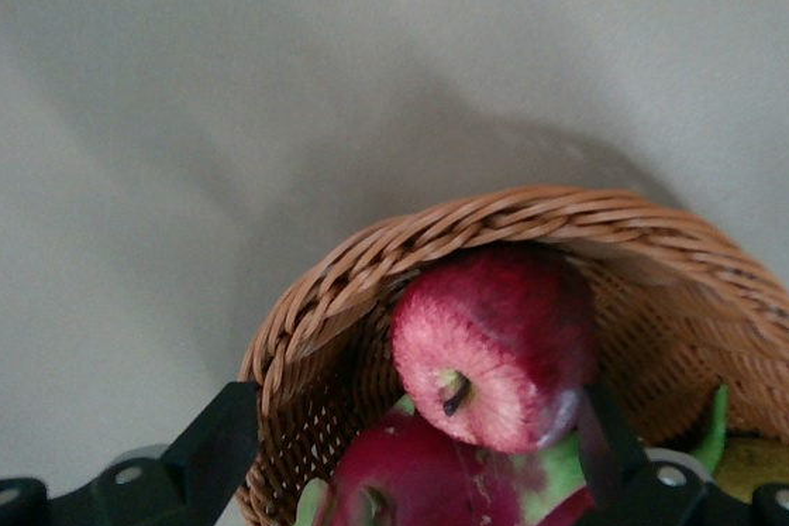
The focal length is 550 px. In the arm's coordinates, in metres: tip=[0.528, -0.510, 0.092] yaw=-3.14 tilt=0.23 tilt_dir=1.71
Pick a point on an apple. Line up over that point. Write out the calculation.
Apple: pixel (493, 343)
Spot straight below the gripper: (420, 367)
Gap right in the picture ≈ 0.024 m
Gap up in the picture ≈ 0.015 m
Picture right, in the arm's axes = (cos(yaw), sin(yaw)) = (cos(-3.14), sin(-3.14)) = (-1.000, -0.002)
Picture up, in the arm's axes = (-sin(yaw), cos(yaw)) = (0.002, -1.000)
Move = gap right · picture right + gap up · picture up = 0.024 · (-1.000, -0.002) + 0.015 · (0.002, -1.000) = (-0.024, -0.015) m
Goal = tip + move = (0.528, -0.510) + (-0.024, -0.015) = (0.504, -0.525) m
Distance to move = √((-0.024)² + (-0.015)²) = 0.028 m
Lined up to begin with (within 0.02 m)? 0.028 ≥ 0.02, so no
